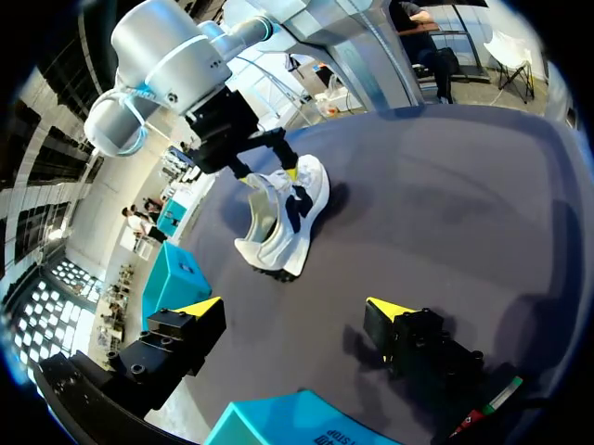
The distance from the shoe near <283, 223> to point <295, 347> is 0.212 metres.
Measured in 3D, the distance from point <362, 184> to point <265, 306> is 0.308 metres.
Measured from the camera, point <295, 347> is 0.282 metres away.
